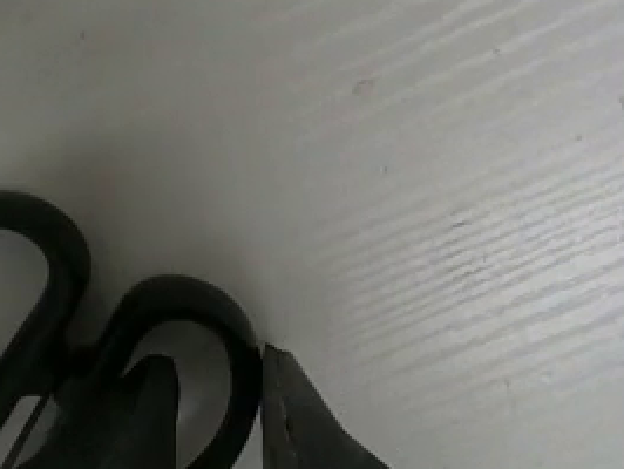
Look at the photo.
How far is pixel (348, 284) from where the picture was taken, in metres?
Answer: 0.157 m
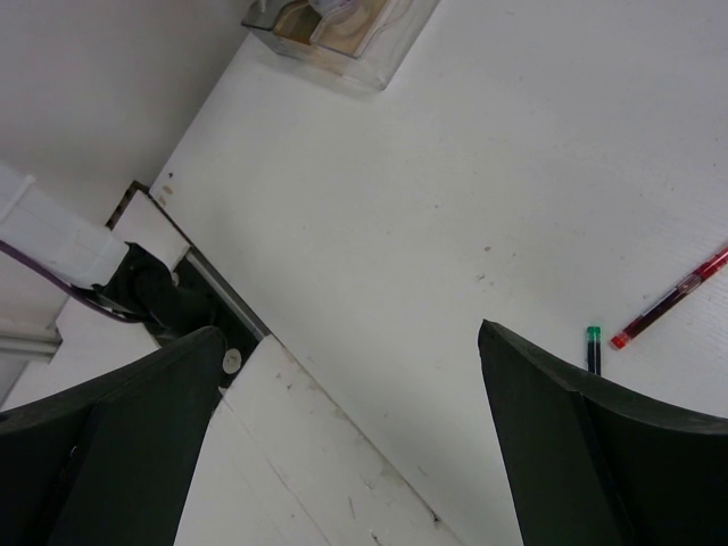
How far is pixel (29, 389) from where the picture was taken, in metres?
Answer: 0.752 m
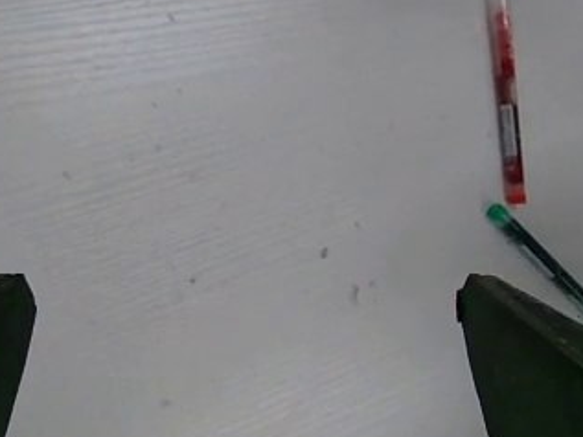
How far is pixel (17, 169) from where the picture was taken, in metres?
Answer: 0.298 m
